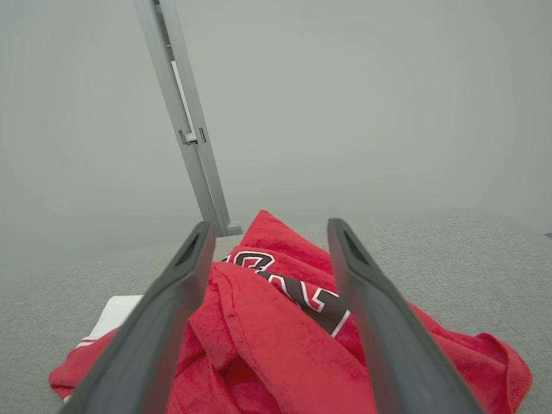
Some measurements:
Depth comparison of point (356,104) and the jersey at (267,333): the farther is point (356,104).
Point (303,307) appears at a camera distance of 0.232 m.
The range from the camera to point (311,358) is 0.196 m.
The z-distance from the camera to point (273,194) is 0.736 m.
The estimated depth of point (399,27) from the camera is 0.570 m.
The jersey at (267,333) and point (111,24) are 0.697 m apart.
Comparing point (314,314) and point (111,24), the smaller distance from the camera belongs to point (314,314).
